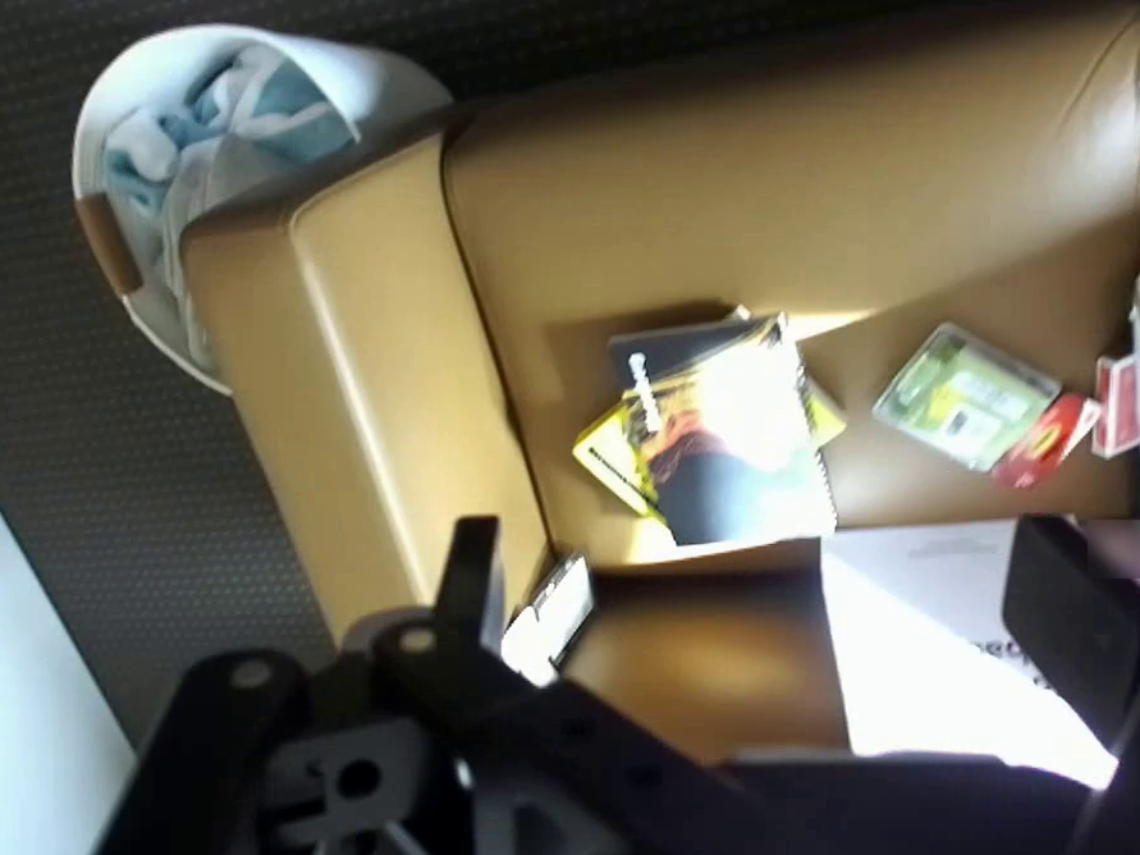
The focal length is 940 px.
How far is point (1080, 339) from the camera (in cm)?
76.8
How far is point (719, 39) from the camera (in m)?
1.097
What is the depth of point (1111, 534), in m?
0.865
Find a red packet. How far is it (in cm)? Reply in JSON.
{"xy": [1045, 440], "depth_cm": 78.9}
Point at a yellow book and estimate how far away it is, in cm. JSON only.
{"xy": [610, 457], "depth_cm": 87.8}
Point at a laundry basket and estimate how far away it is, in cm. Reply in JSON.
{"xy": [390, 95], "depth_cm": 102.2}
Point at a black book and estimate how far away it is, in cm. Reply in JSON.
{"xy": [728, 449], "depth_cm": 82.0}
